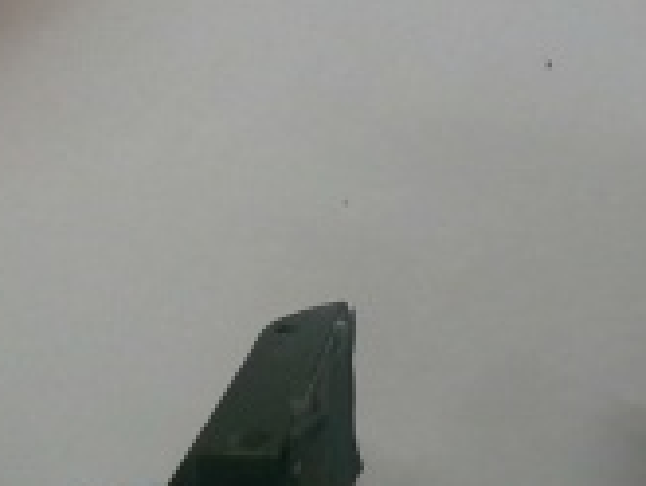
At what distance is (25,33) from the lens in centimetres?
20.3

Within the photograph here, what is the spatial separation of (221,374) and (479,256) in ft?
0.15

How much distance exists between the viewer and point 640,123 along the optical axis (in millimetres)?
147

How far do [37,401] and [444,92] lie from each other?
8.9cm

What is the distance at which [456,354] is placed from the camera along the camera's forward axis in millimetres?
129

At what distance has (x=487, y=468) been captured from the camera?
0.382 feet

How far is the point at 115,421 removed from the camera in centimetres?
13.7

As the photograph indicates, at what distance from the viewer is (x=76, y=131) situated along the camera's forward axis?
7.07 inches

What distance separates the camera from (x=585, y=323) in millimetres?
126

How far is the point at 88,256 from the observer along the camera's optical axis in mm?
159

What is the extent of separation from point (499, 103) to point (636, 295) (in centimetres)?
4.8

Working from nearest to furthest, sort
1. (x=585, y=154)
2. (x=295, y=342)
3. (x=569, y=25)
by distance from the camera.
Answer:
(x=295, y=342), (x=585, y=154), (x=569, y=25)

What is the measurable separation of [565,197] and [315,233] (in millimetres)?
43

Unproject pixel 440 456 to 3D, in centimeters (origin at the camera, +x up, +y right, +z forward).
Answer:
(-3.1, 1.7, 11.9)

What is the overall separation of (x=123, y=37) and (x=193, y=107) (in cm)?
3.0

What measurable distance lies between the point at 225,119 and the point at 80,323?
48 mm

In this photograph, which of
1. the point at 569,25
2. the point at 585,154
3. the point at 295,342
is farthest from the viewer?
the point at 569,25

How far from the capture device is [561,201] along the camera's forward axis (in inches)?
5.55

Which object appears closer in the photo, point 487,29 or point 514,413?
point 514,413

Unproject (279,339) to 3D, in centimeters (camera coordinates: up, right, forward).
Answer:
(-1.0, -0.4, 9.3)

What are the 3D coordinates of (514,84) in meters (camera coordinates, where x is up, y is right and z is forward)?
(0.030, 0.037, 0.160)

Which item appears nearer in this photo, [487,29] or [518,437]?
[518,437]
